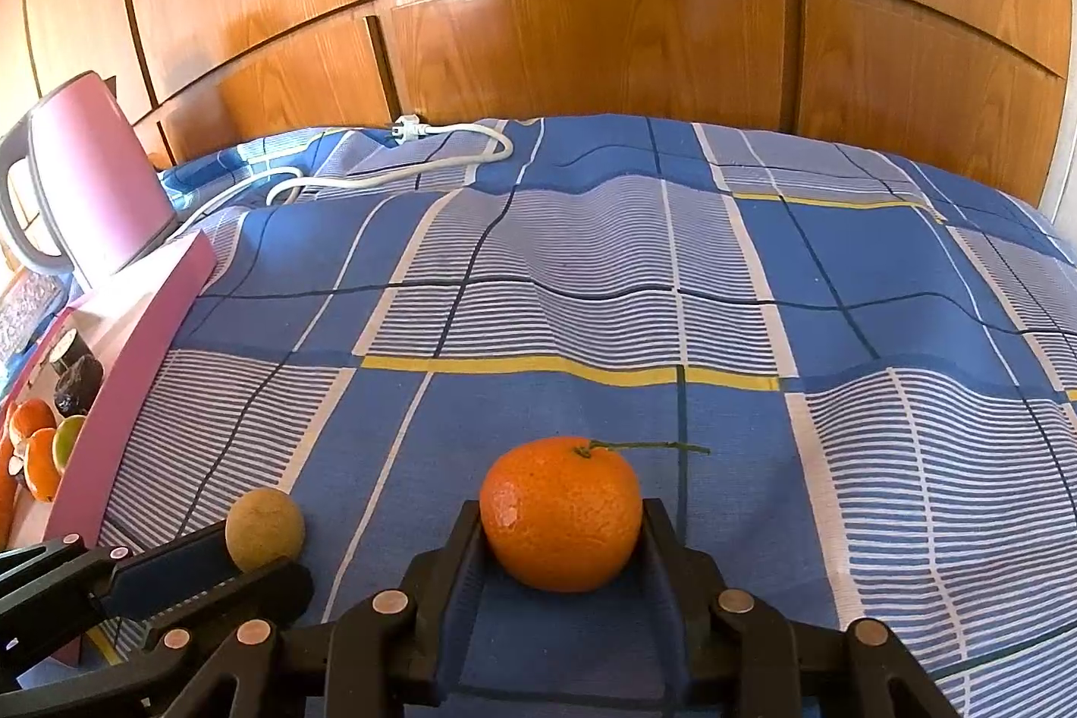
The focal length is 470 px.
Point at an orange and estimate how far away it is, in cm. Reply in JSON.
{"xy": [560, 504], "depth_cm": 9.7}
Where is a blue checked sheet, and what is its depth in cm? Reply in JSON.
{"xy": [931, 411], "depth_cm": 13.2}
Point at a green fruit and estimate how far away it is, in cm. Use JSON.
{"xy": [265, 528], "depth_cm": 10.9}
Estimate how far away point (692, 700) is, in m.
0.064
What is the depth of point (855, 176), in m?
0.270
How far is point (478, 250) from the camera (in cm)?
22.7
